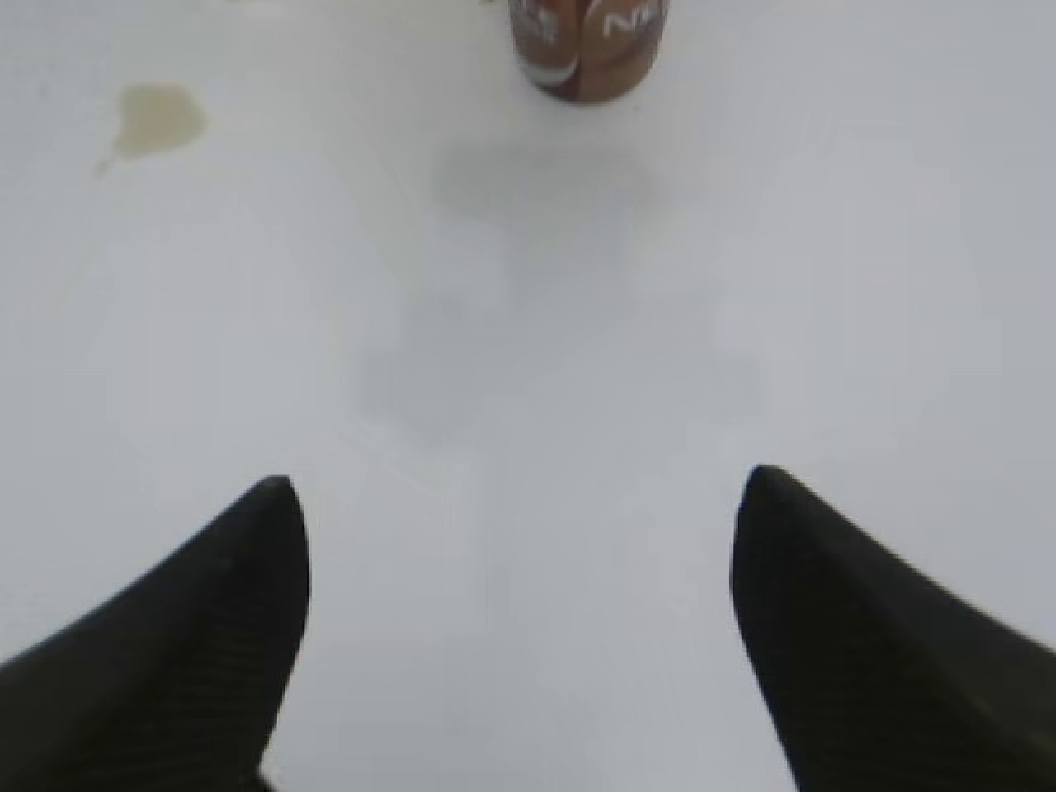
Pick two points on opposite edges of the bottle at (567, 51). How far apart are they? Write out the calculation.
True size ≈ 4.9 cm
Edge pixels: (518, 51), (655, 51)
Size in pixels = 655 - 518 = 137 px
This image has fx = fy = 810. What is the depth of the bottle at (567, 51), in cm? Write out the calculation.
Distance from the camera = focal length · true size / size in pixels = 810 · 4.9 / 137 = 29.0 cm
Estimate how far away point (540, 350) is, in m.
0.300
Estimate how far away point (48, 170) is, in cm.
31.8
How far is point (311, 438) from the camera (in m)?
0.299
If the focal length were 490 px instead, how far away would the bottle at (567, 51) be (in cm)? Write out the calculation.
Distance from the camera = focal length · true size / size in pixels = 490 · 4.9 / 137 = 17.5 cm
